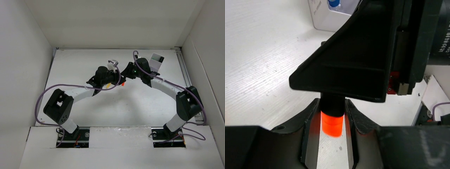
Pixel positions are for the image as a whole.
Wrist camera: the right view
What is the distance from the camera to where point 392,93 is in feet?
0.36

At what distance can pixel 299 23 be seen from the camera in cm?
31.7

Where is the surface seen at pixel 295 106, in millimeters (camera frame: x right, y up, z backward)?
(-82, -39, -265)

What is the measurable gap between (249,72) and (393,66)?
0.24 meters

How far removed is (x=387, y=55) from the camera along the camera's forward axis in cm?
8.9

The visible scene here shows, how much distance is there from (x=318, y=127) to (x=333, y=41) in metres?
0.07

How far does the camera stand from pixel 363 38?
93 millimetres

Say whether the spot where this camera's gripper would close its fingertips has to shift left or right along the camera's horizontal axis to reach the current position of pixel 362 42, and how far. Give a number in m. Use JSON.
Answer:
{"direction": "right", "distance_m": 0.023}

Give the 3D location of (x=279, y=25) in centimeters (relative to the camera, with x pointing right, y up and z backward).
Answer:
(-12.6, 13.0, -29.0)

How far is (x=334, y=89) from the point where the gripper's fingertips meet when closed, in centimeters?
4.4

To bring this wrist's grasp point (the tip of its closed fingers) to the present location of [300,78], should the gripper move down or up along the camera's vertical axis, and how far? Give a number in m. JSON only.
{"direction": "up", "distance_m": 0.023}

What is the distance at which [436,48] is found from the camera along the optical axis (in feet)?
0.32

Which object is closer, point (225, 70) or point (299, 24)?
point (225, 70)

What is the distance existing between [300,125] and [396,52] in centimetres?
8.0

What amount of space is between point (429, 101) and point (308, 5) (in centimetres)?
55.0

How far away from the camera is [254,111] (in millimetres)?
226

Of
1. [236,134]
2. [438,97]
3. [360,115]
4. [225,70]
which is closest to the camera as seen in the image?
[236,134]

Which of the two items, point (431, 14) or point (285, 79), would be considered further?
point (285, 79)

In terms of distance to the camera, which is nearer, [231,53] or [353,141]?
[353,141]

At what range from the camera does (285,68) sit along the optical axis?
0.898 feet

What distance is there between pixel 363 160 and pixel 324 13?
306 millimetres

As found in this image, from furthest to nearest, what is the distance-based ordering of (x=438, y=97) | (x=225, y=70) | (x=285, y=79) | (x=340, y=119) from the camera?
1. (x=438, y=97)
2. (x=285, y=79)
3. (x=225, y=70)
4. (x=340, y=119)

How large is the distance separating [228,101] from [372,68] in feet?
0.75

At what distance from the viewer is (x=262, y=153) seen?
4.0 centimetres

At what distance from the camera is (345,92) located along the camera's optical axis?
0.10 metres

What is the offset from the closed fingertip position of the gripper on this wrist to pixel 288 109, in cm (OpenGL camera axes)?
(-8.8, -2.6, -10.7)

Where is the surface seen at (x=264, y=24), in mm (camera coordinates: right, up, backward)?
(-148, 125, -274)
